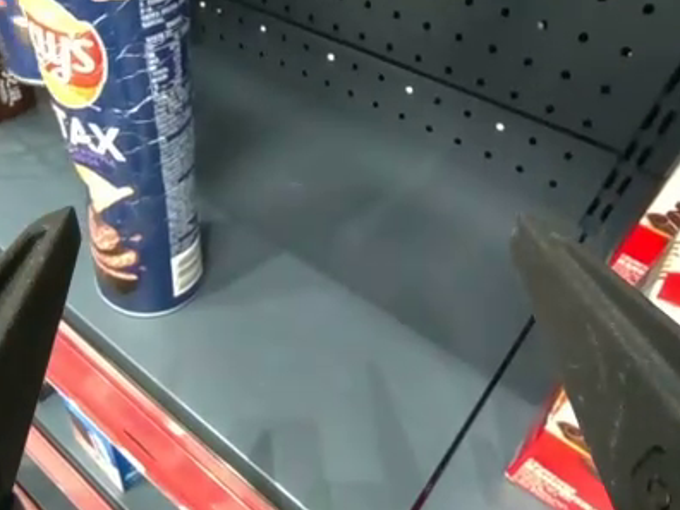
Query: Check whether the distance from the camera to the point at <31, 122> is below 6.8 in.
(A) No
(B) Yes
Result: (A)
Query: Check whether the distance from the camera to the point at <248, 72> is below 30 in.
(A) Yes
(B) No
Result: (A)
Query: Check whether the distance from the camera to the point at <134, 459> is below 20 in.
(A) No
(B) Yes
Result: (B)
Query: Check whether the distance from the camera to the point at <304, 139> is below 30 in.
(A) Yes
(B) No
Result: (A)
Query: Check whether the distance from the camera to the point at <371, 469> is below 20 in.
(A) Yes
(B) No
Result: (A)
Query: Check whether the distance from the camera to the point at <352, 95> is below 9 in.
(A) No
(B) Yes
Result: (A)
